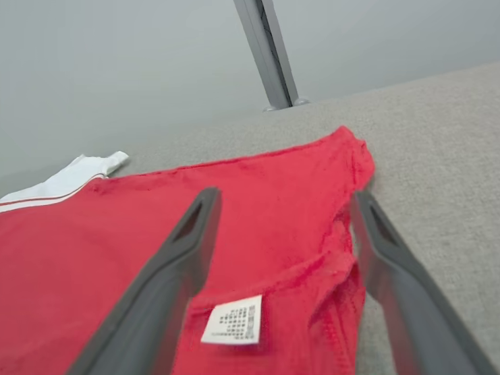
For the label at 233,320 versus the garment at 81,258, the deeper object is the garment.
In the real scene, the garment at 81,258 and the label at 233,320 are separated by 17cm, point to point.
